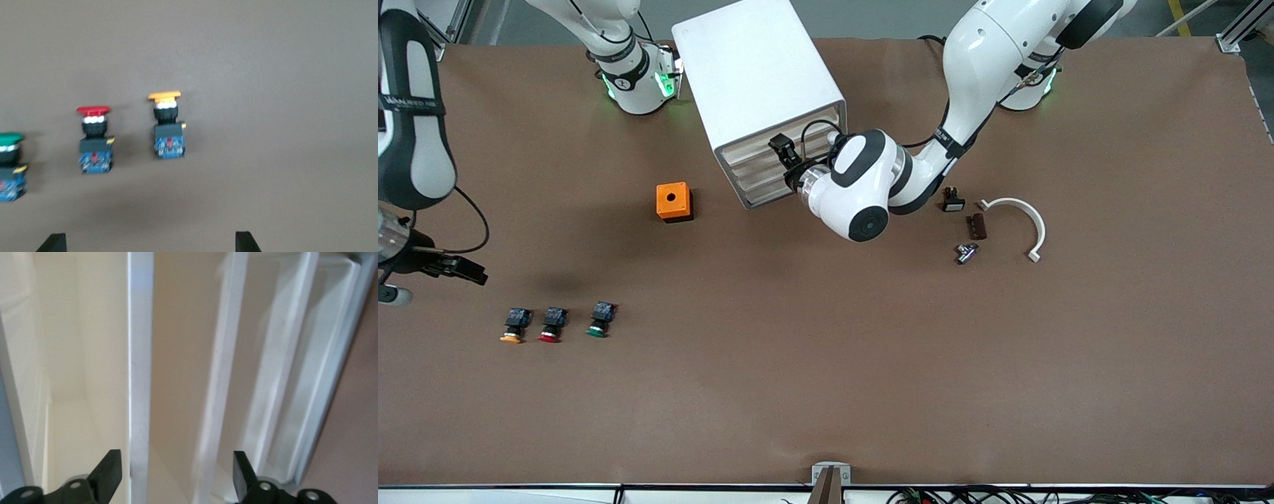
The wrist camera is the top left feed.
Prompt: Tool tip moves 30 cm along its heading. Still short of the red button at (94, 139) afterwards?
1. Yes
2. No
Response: 2

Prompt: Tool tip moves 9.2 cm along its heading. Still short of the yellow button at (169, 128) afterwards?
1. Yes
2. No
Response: 1

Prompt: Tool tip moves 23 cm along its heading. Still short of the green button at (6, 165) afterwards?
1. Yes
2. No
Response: 2

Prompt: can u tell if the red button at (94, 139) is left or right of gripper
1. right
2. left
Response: 2

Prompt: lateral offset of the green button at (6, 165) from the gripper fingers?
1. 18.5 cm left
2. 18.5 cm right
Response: 1

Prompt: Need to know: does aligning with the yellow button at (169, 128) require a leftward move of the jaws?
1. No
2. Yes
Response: 1

